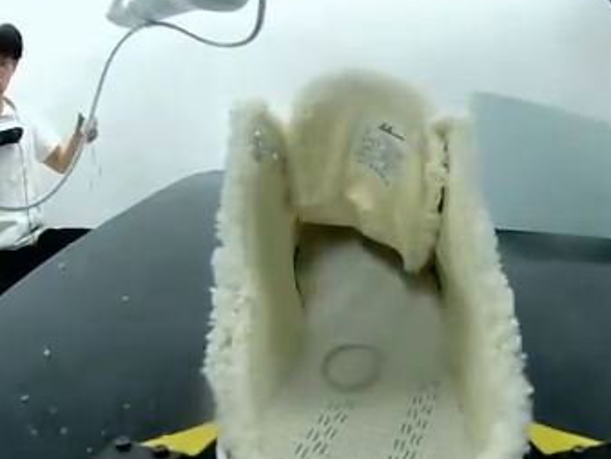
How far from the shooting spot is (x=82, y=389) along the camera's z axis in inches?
5.20

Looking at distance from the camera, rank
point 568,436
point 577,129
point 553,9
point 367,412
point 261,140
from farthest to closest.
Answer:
point 553,9
point 577,129
point 261,140
point 367,412
point 568,436

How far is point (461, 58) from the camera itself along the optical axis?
3.588 feet

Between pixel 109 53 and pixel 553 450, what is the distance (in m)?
1.56

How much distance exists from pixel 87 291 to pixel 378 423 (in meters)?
0.21

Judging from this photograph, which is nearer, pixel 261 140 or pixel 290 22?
pixel 261 140

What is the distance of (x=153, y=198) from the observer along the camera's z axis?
0.51 metres

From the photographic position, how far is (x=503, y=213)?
1.156 feet

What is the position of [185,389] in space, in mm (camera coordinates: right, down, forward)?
(-49, 60, 136)

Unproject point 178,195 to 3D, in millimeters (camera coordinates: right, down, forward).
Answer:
(-182, -53, 527)

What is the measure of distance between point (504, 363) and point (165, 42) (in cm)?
140.9

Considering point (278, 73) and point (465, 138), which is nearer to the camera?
point (465, 138)

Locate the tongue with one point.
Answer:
(374, 151)

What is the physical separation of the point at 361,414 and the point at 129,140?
1.43 metres

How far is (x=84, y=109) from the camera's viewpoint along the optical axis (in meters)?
1.26

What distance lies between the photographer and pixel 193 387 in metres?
0.14

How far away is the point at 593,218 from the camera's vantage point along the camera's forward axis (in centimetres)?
34.8

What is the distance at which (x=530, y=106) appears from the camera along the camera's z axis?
31.7 cm
